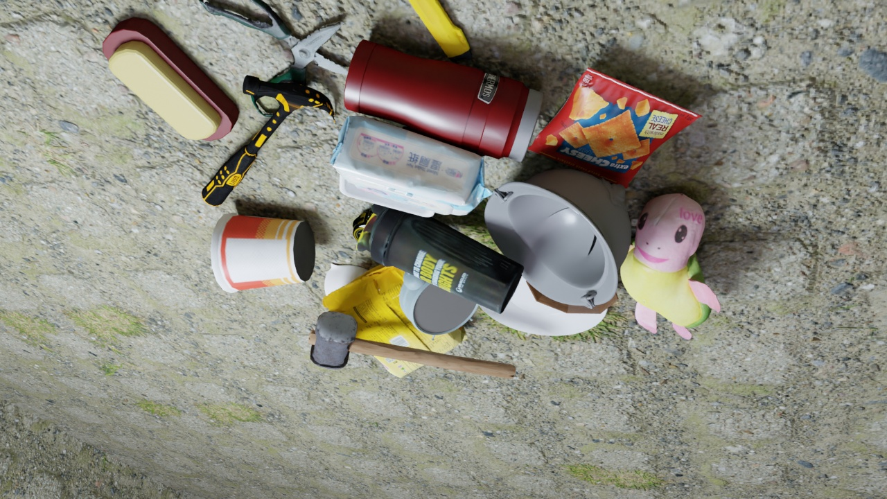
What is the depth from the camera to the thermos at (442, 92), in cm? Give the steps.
Edge pixels: (347, 73), (534, 129)
True size across the view: about 21.2 cm
Size in pixels = sqrt((534 - 347)^2 + (129 - 73)^2) = 195 px
Focal length: about 640 px
Distance from the camera = focal length * true size / size in pixels = 640 * 21.2 / 195 = 69.6 cm
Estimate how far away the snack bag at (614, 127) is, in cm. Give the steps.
Edge pixels: (529, 149), (699, 115)
True size across the view: about 18.9 cm
Size in pixels = sqrt((699 - 529)^2 + (149 - 115)^2) = 173 px
Distance from the camera = focal length * true size / size in pixels = 640 * 18.9 / 173 = 69.9 cm
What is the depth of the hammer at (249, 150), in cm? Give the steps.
Edge pixels: (202, 197), (328, 98)
True size across the view: about 21.2 cm
Size in pixels = sqrt((328 - 202)^2 + (197 - 98)^2) = 160 px
Distance from the camera = focal length * true size / size in pixels = 640 * 21.2 / 160 = 84.8 cm
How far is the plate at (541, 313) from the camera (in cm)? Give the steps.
Edge pixels: (482, 309), (606, 313)
True size across the view: about 19.7 cm
Size in pixels = sqrt((606 - 482)^2 + (313 - 309)^2) = 124 px
Distance from the camera = focal length * true size / size in pixels = 640 * 19.7 / 124 = 101.7 cm
